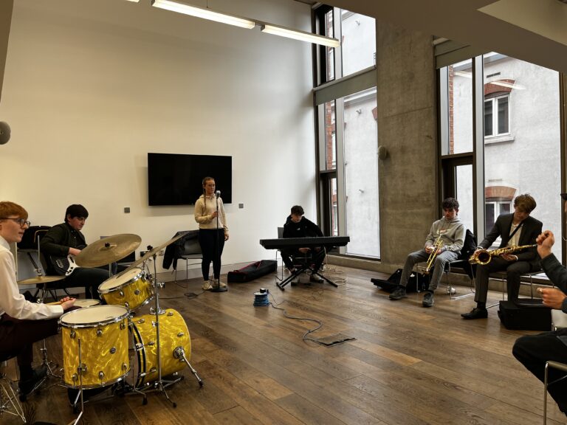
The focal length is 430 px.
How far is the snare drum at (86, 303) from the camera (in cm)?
311.7
